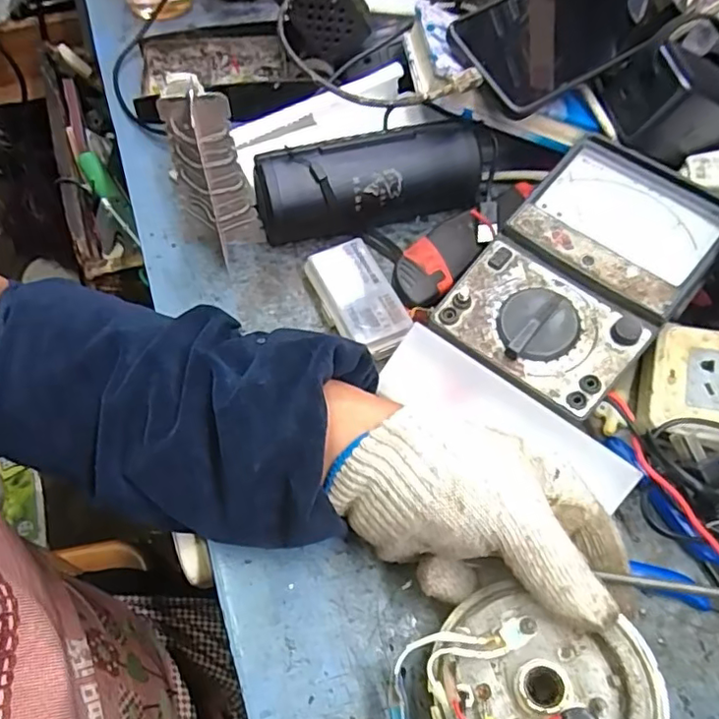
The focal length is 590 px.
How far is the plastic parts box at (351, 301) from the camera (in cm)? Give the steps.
Opposite edges: (319, 251), (384, 361)
Physical span: about 8.4 cm
Span in the image = sqrt((384 - 319)^2 + (361 - 251)^2) = 128 px
Distance = focal length * physical span / span in the image = 590 * 8.4 / 128 = 38.7 cm
